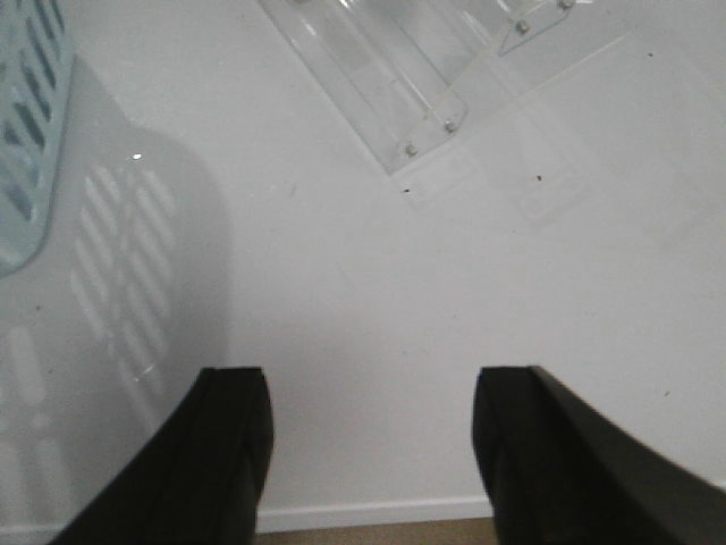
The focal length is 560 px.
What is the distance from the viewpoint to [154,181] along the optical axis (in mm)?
330

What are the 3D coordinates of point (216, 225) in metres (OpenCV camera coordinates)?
(-0.084, -0.020, 0.326)

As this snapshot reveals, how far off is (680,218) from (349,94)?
0.23 m

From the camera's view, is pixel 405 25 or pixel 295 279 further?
pixel 405 25

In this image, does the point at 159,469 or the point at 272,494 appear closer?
the point at 159,469

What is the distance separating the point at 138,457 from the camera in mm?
85

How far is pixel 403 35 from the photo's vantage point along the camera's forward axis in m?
0.39

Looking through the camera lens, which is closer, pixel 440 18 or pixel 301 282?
pixel 301 282

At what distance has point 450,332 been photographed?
0.32m

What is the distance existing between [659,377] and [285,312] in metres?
0.22

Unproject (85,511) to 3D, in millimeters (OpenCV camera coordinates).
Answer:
(-36, 33, 74)

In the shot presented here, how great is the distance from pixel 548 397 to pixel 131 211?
28.2cm

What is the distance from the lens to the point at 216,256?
0.32 m

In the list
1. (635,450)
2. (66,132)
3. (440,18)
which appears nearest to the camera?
(635,450)

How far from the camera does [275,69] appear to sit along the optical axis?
36.7 centimetres

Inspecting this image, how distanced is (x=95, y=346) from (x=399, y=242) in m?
0.18

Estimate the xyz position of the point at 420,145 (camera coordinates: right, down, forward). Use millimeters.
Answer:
(39, -73, 358)

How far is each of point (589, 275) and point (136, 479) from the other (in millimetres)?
313

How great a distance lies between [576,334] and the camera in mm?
327

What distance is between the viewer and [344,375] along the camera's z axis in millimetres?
305

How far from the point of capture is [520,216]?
0.35 m

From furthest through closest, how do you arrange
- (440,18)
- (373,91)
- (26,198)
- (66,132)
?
1. (440,18)
2. (373,91)
3. (66,132)
4. (26,198)

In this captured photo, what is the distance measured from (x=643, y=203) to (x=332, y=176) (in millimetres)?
201
